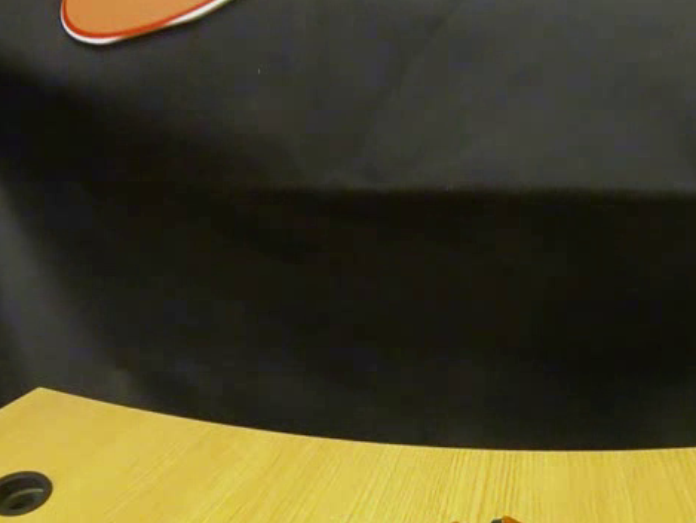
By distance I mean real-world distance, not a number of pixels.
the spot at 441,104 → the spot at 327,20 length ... 10 cm.
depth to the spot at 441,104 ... 25 cm.
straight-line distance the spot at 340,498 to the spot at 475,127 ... 24 cm.
